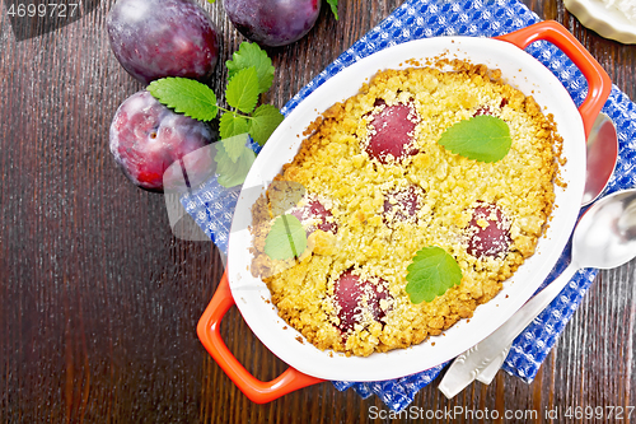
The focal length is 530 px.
**Question:** In this image, is the golden crumble crust at (434, 219) narrower than 9 inches?
(A) No (B) Yes
**Answer:** B

**Question:** For a two-finger grasp, how wide is the oval baking dish at (487, 312)?
(A) 10 inches (B) 6 inches
**Answer:** B

**Question:** Let's figure out how wide the purple plum at (159, 145) is.
(A) 2 inches (B) 1 inch
**Answer:** A

**Question:** Longest side of the oval baking dish at (487, 312) — how long?
(A) 5 inches (B) 2 inches (C) 9 inches (D) 19 inches
**Answer:** C

**Question:** Before the grasp: does the baked plum piece at (358, 299) fit within a 0.6 inches grip aperture?
(A) Yes (B) No
**Answer:** B

**Question:** Need to know how long the metal spoon at (590, 192) is before moving on.
(A) 12 inches (B) 6 inches
**Answer:** B

